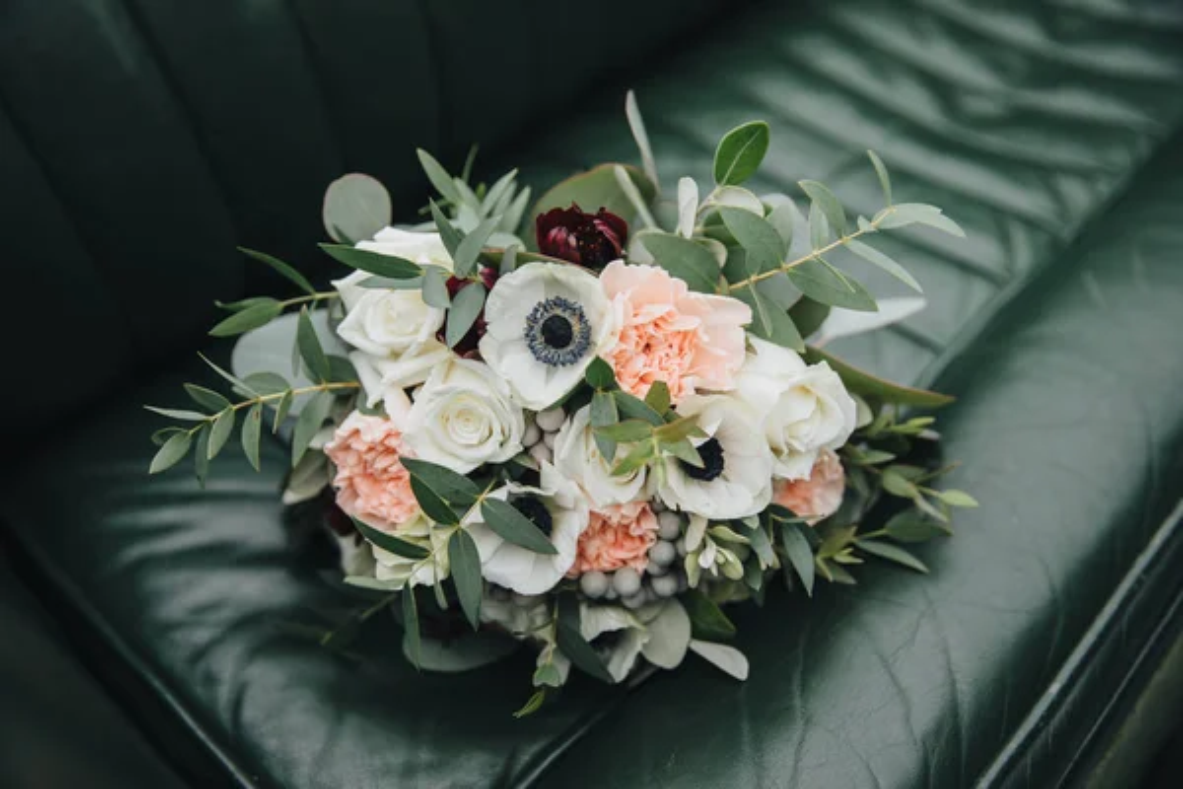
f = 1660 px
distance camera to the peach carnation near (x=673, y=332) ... 77 cm
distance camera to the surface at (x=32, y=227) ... 93 cm
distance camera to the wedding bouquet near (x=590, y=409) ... 77 cm
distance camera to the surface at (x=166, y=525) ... 97 cm
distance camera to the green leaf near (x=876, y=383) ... 87 cm
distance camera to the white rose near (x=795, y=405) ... 79 cm
